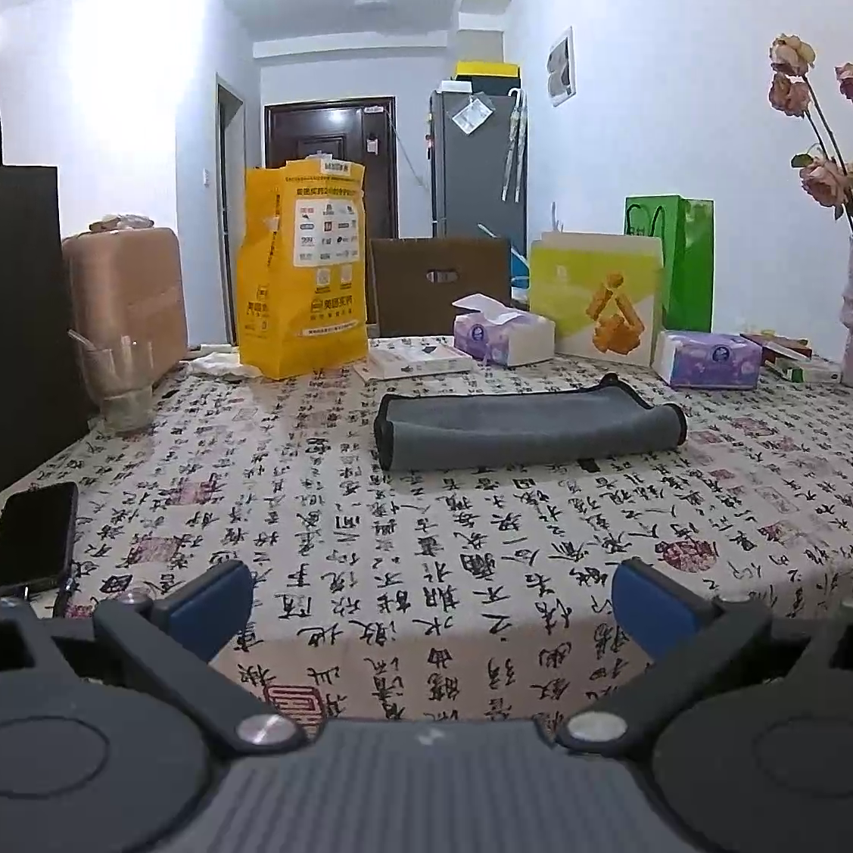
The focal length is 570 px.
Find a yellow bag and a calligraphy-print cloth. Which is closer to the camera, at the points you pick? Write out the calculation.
Yellow bag: at (301, 270), depth ≈ 74.2 cm
Calligraphy-print cloth: at (362, 527), depth ≈ 40.4 cm
Comparison: 40.4 < 74.2
Closer to the camera: calligraphy-print cloth
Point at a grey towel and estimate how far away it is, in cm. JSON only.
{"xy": [528, 433], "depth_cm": 50.1}
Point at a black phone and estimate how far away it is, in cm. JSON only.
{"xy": [32, 539], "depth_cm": 35.0}
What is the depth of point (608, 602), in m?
0.312
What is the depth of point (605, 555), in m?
0.362
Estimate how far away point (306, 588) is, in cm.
33.5
